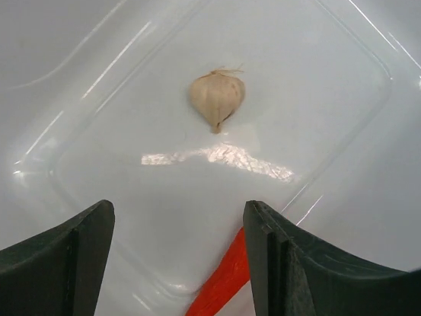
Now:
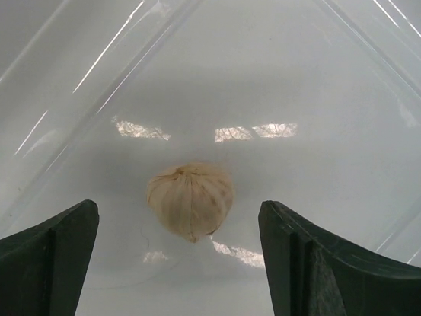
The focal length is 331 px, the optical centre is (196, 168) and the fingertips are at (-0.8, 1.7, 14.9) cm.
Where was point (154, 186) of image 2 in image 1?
[194, 84]
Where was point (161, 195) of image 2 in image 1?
[198, 87]
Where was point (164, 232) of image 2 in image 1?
[196, 129]
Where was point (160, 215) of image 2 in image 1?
[199, 101]
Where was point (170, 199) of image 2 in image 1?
[206, 89]
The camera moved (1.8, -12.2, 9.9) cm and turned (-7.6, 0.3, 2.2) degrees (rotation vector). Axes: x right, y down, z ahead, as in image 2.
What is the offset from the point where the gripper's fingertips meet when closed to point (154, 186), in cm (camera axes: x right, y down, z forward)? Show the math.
In image 1: (194, 84)
Lens distortion: small
Corrected for the turn = (194, 84) rotated by (7.6, -0.3, -2.2) degrees = (188, 36)
Disparity in y = 36 - 186 = -150 px
Pixels from centre = 36 - 168 = -132 px
Depth = (focal length * move down - pixels from centre * move ahead) / disparity = (331 * (-12.2) - (-132) * 9.9) / (-150) = (-4038.2 - (-1306.8)) / (-150) = -2731.4 / (-150) = 18.2 cm
Right of the camera = (x - centre x) * depth / focal length = (154 - 196) * 18.2 / 331 = -2.3 cm
Down from the camera = (y - centre y) * depth / focal length = (186 - 168) * 18.2 / 331 = 1.0 cm
Offset = (right, down, depth) - fingertips = (-2.3, 1.0, 18.2) - (-0.8, 1.7, 14.9) = (-1.5, -0.7, 3.3) cm
Would closing now pinch that exact spot? no
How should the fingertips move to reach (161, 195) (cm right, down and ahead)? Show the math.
In image 1: (198, 87)
Lens distortion: small
Corrected for the turn = (198, 87) rotated by (7.6, -0.3, -2.2) degrees = (192, 39)
Disparity in y = 39 - 195 = -156 px
Pixels from centre = 39 - 168 = -129 px
Depth = (focal length * move down - pixels from centre * move ahead) / disparity = (331 * (-12.2) - (-129) * 9.9) / (-156) = (-4038.2 - (-1277.1)) / (-156) = -2761.1 / (-156) = 17.7 cm
Right of the camera = (x - centre x) * depth / focal length = (161 - 196) * 17.7 / 331 = -1.9 cm
Down from the camera = (y - centre y) * depth / focal length = (195 - 168) * 17.7 / 331 = 1.4 cm
Offset = (right, down, depth) - fingertips = (-1.9, 1.4, 17.7) - (-0.8, 1.7, 14.9) = (-1.1, -0.3, 2.8) cm
Would closing now pinch that exact spot? no
